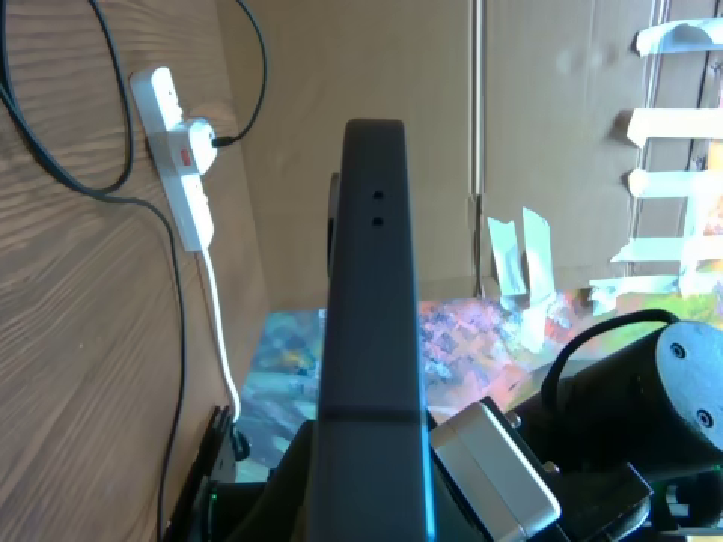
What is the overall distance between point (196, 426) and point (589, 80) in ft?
2.814

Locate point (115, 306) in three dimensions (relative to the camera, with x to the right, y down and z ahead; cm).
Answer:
(-21.3, 3.1, 41.3)

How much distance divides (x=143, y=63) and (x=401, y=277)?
1.755ft

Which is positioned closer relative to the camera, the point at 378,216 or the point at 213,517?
the point at 378,216

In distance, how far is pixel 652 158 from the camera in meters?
0.944

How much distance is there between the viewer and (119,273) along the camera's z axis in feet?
1.398

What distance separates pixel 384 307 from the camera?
0.263 feet

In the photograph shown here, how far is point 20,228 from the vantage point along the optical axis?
30.4cm

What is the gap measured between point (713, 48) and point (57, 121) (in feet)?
3.370

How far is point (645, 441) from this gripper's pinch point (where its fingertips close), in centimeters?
16.5

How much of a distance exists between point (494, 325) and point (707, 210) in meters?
0.469

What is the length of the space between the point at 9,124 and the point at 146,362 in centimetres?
24.3

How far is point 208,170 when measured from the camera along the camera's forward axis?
69.3 cm

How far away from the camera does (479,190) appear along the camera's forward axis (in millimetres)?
946

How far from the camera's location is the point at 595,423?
221 mm

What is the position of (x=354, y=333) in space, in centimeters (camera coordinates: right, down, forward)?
(-0.1, 1.0, 7.7)

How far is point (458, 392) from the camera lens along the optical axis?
1133mm

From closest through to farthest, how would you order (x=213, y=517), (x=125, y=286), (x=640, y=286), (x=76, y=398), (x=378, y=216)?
(x=378, y=216), (x=76, y=398), (x=125, y=286), (x=213, y=517), (x=640, y=286)

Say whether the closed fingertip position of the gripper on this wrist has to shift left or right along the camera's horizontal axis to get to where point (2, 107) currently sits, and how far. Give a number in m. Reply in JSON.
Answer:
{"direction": "left", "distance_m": 0.222}

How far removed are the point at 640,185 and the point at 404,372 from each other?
105.1 centimetres

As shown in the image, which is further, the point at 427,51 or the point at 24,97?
the point at 427,51

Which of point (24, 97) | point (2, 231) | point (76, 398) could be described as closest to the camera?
point (2, 231)

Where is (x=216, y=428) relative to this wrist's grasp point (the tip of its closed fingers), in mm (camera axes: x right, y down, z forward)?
(-178, 165, 513)

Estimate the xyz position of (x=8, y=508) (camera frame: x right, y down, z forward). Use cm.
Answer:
(-20.7, 13.9, 27.4)

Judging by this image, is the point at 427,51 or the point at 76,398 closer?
the point at 76,398

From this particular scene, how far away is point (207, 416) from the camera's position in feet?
1.998

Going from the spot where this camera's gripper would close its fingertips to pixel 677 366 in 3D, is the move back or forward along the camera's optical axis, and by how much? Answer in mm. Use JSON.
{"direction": "forward", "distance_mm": 105}
